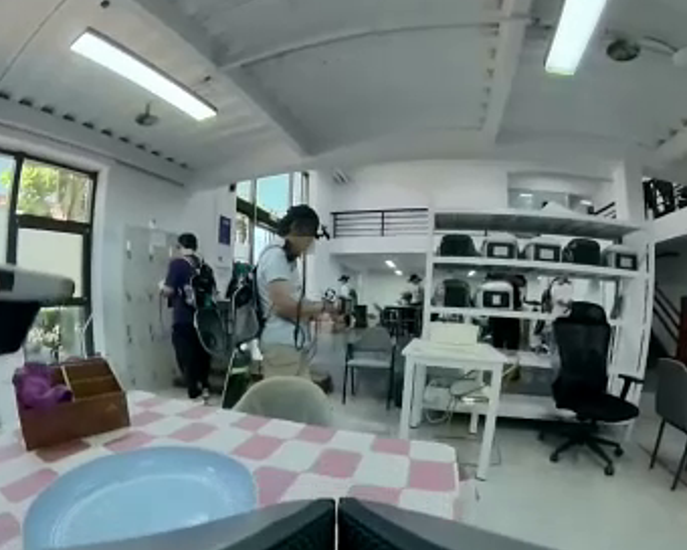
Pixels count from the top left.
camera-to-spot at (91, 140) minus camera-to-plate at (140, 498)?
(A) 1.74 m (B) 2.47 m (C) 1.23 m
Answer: B
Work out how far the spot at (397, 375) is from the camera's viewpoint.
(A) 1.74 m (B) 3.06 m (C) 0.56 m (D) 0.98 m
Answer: B
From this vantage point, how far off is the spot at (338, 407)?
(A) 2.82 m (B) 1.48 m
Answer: A
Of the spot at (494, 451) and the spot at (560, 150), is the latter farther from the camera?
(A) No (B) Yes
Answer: B
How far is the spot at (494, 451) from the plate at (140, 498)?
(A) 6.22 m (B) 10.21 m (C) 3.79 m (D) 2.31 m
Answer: D
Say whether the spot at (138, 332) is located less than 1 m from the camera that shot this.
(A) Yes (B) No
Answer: B
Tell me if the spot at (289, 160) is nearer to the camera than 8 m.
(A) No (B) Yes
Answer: B
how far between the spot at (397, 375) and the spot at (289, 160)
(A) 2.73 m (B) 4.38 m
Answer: A
